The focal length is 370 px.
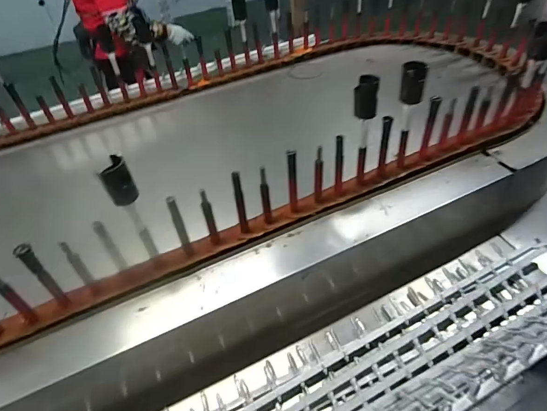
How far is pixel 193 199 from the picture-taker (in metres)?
1.34

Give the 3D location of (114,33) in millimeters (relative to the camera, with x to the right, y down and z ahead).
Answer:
(-674, -725, 1494)

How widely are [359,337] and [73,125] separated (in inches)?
37.67

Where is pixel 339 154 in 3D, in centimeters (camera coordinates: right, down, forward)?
(12.2, -9.6, 68.9)

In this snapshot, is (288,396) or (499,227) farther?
(499,227)

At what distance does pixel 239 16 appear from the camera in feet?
3.58

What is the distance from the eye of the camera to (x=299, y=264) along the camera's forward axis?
66.7cm

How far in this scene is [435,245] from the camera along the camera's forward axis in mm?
838

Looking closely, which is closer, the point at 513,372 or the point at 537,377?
the point at 513,372

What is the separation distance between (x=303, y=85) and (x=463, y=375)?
93.4 cm

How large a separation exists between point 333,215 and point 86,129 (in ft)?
2.69

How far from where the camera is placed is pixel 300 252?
0.68 meters

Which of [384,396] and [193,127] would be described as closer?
[384,396]

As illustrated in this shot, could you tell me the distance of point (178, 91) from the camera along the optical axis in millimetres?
1150

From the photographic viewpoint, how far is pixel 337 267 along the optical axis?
839mm

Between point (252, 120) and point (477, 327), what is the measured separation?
90.8 cm

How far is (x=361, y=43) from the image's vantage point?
131.9 cm

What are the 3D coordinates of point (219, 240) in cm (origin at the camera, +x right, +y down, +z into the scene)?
(-9.8, 6.3, 68.0)

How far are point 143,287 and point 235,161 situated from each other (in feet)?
2.54

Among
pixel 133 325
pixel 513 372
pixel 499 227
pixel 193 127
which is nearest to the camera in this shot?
pixel 513 372

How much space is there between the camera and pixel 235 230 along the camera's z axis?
0.69 meters

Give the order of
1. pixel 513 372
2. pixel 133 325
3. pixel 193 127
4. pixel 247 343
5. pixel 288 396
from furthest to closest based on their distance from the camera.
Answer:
1. pixel 193 127
2. pixel 247 343
3. pixel 288 396
4. pixel 133 325
5. pixel 513 372

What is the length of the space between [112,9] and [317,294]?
1.49m
